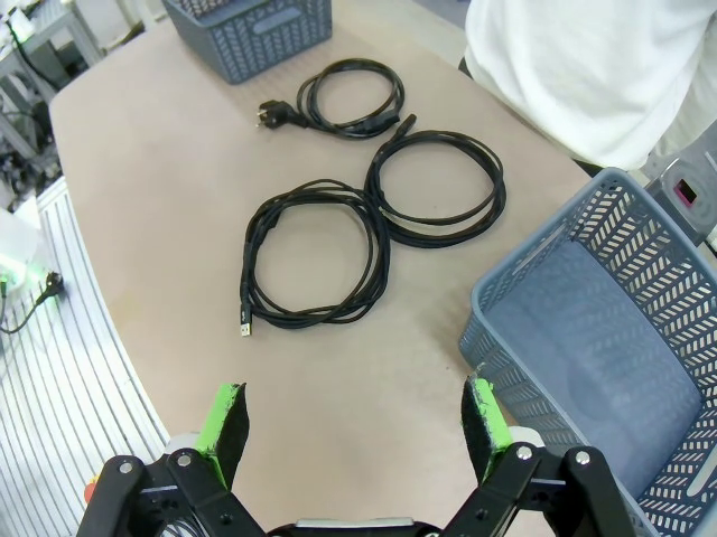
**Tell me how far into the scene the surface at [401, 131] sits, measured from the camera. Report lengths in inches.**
Its depth is about 19.4 in.

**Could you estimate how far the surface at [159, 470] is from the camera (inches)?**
Roughly 3.4 in from the viewpoint.

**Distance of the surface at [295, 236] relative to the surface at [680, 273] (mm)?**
Roughly 422 mm in a straight line.

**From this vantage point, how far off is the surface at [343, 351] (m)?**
0.403 m or so.

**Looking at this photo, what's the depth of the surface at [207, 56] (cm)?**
Somewhere near 55.6 cm.

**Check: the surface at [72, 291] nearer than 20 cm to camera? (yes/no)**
No

